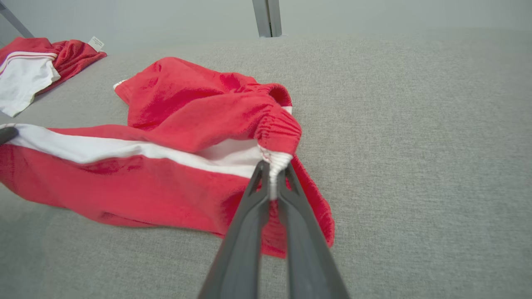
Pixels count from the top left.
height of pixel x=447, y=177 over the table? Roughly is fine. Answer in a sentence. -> Its height is 0 mm.
